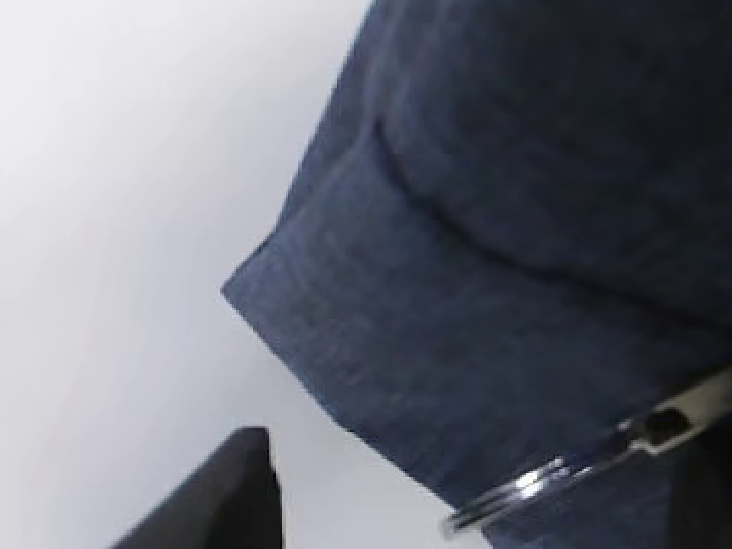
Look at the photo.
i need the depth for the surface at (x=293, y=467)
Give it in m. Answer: 0.181 m
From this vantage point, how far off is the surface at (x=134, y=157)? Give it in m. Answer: 0.199 m
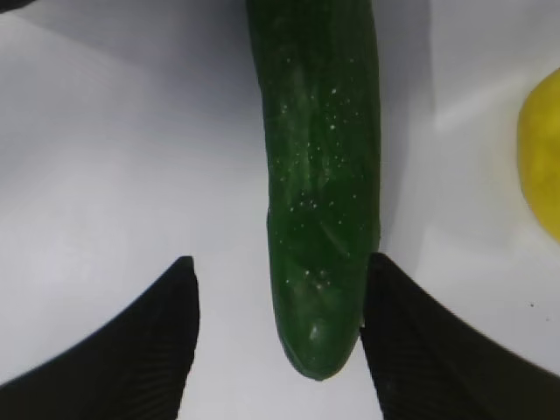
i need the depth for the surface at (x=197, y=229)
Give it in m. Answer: 0.196 m
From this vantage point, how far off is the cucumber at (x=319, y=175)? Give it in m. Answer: 0.143 m
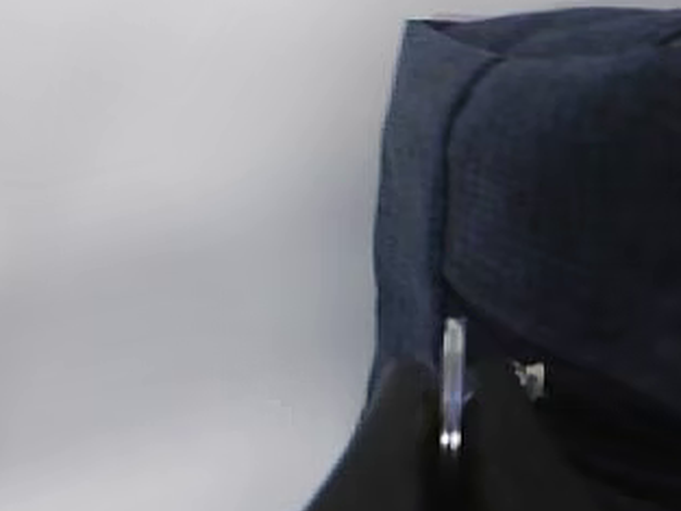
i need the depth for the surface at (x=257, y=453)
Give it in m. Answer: 0.291 m
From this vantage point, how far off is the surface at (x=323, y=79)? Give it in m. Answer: 0.286 m
